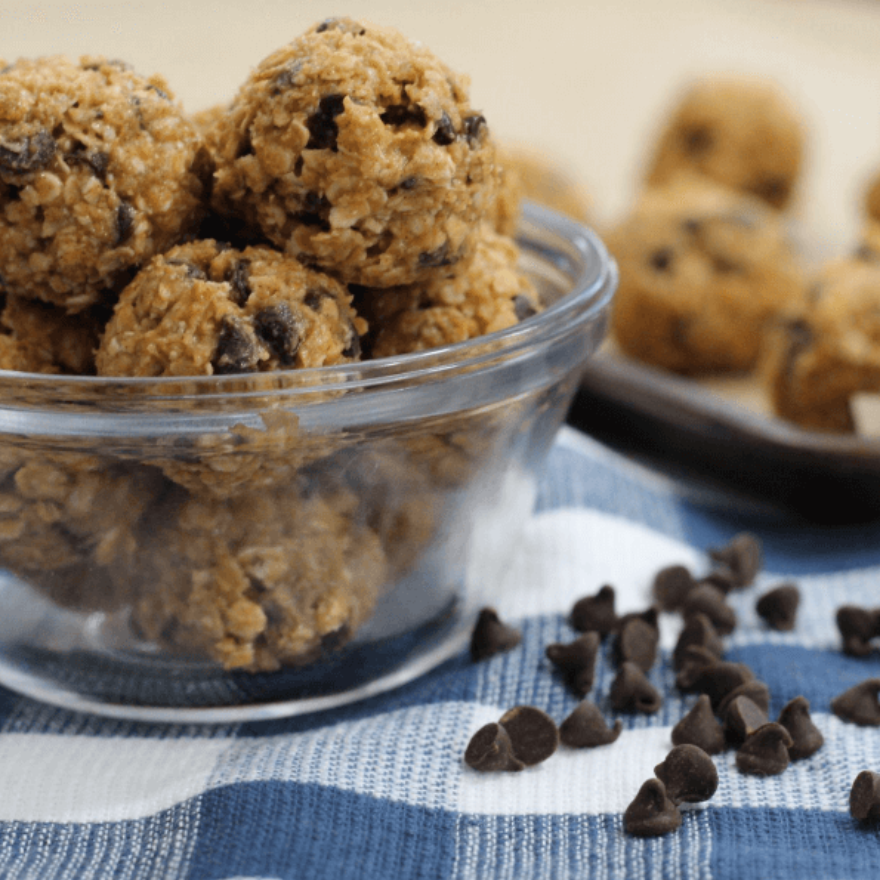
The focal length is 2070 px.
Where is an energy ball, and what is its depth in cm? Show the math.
Location: (358, 156)
Edges: (234, 99), (485, 212)
Apparent size = sqrt((485 - 234)^2 + (212 - 99)^2) = 275 px
Actual size ≈ 3.8 cm
Depth = focal length * actual size / apparent size = 2070 * 3.8 / 275 = 28.6 cm
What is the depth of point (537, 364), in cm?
30.5
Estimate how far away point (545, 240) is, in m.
0.349
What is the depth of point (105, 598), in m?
0.303
